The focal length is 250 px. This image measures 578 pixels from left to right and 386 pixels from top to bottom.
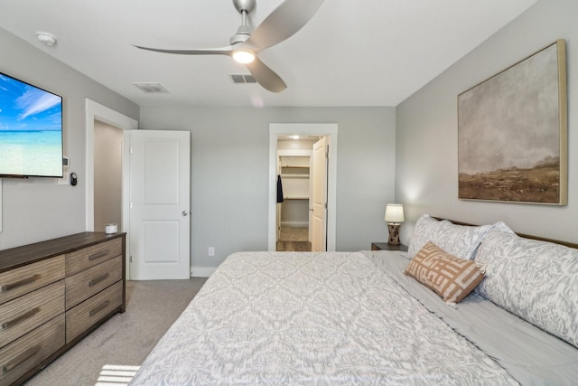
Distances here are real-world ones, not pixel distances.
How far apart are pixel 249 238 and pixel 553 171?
10.4 ft

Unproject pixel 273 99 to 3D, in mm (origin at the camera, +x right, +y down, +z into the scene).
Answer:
(-211, -1242, 3332)

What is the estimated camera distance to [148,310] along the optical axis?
2654 millimetres

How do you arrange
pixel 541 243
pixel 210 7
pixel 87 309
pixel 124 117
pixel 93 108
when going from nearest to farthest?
pixel 541 243, pixel 210 7, pixel 87 309, pixel 93 108, pixel 124 117

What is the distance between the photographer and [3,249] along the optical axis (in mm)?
1842

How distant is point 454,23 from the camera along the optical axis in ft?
5.80

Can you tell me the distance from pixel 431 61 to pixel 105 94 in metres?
3.52

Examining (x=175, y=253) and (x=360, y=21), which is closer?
(x=360, y=21)

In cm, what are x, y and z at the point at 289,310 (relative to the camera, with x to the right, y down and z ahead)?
(0, 61, 129)

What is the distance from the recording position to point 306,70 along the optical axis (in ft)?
8.18

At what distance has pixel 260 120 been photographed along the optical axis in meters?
3.64

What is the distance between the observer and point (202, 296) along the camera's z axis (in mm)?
1453

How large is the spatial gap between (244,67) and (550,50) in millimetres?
2205

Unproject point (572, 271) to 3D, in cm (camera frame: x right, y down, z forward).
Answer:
(118, 33, 104)

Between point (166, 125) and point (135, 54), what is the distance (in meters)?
1.51

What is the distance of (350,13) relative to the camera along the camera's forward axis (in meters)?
1.67

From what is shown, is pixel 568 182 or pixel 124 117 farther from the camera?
pixel 124 117

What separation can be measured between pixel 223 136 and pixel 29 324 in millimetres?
2735

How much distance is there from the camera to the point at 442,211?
8.20ft

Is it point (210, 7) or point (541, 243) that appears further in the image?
point (210, 7)

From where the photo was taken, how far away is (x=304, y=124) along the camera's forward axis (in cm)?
358

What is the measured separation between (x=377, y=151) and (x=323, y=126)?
859mm

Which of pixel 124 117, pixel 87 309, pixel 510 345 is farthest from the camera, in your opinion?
pixel 124 117
